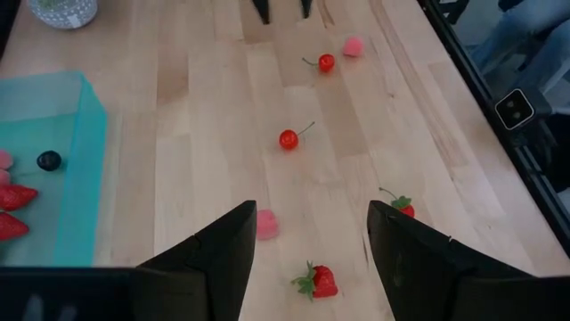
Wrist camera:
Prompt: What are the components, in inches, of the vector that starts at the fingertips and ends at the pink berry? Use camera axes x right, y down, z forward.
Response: (-1.3, 1.8, 8.3)

